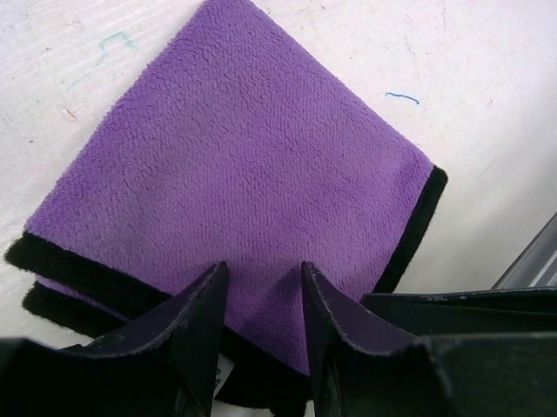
Out of pixel <29, 88> and pixel <464, 264>, the one further from the camera is pixel <464, 264>.
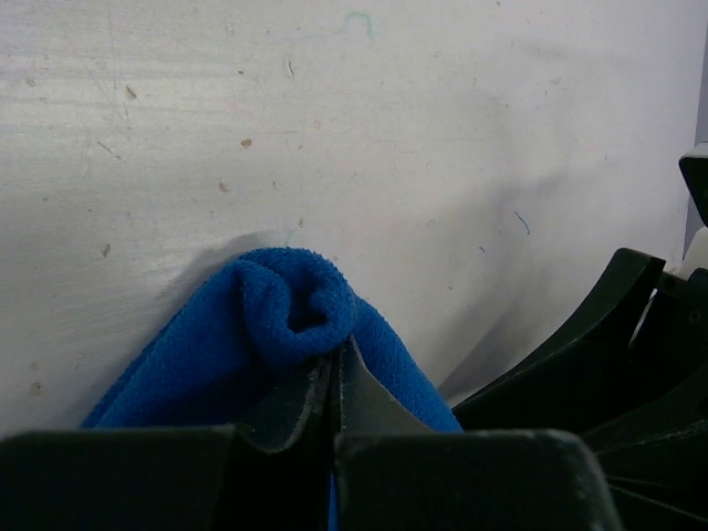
Out of pixel <191, 425> and pixel <429, 162>, the one further from the camera is pixel <429, 162>.
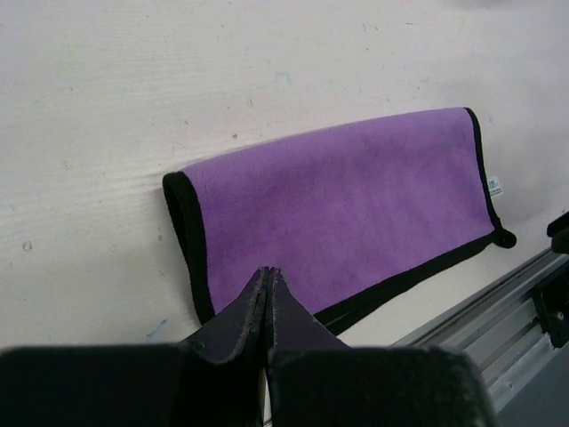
Out of pixel <250, 163> and pixel <533, 127>, the one further from the camera is pixel <533, 127>.
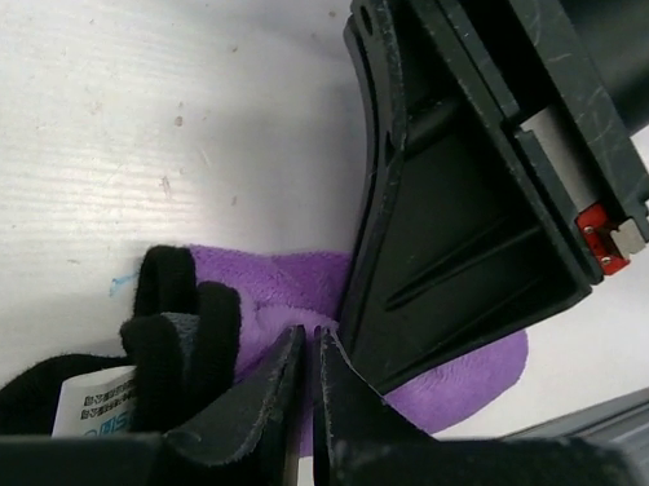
Out of pixel <352, 168> and pixel <194, 4>, the one further from the camera is pixel <352, 168>.
